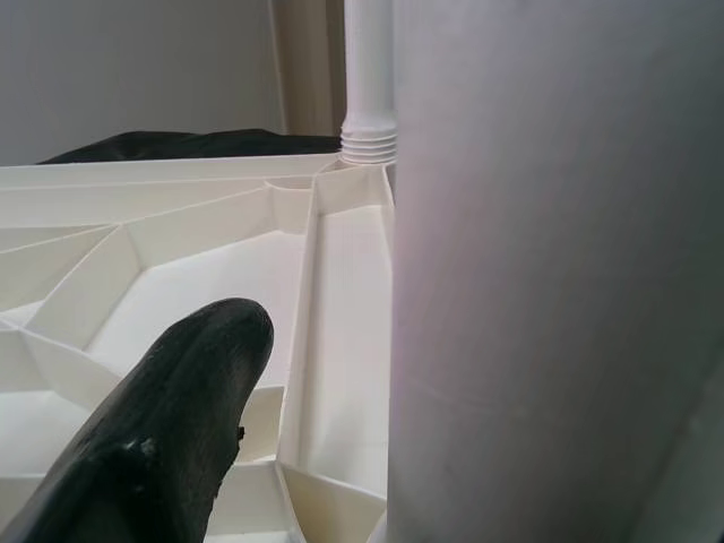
Do you have the leg in sight? Write 1 for yes and 0 for no.
1

How far away from the viewer does the surface at x=276, y=190 sit? No need to be exact. Say it as you would aloud.
Thirty-two centimetres

Quick one: depth of the surface at x=326, y=182? No need to be exact. Say it as you would aloud.
Thirty-three centimetres

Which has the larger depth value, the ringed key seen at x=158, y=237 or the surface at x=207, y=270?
No ringed key in this image

